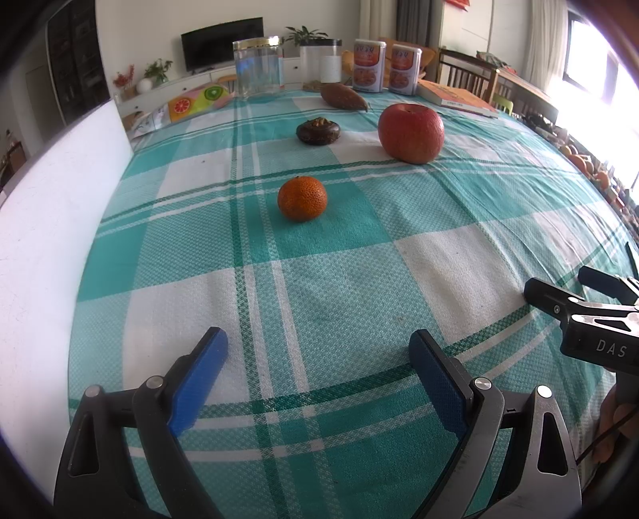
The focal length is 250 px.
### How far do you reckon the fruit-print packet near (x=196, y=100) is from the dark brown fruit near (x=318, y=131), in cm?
27.2 cm

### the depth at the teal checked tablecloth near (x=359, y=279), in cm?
13.7 cm

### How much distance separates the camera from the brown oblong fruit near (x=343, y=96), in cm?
30.2 cm

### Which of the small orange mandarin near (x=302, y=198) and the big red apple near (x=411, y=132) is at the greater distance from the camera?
The big red apple

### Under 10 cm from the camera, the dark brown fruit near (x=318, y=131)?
No

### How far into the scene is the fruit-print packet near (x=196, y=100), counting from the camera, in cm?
31.9 cm

